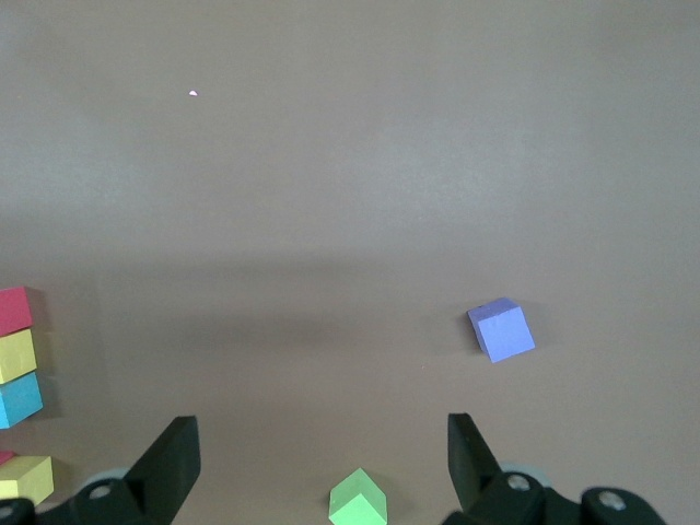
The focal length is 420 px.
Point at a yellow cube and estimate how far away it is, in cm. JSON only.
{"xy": [18, 361], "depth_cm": 60.4}
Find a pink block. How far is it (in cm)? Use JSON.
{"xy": [15, 316], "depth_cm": 60.8}
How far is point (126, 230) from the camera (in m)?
0.611
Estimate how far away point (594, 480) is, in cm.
61.8
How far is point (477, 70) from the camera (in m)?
0.558
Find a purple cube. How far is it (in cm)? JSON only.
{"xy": [504, 336], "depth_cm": 54.0}
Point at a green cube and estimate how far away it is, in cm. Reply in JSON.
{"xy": [358, 502], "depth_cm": 57.6}
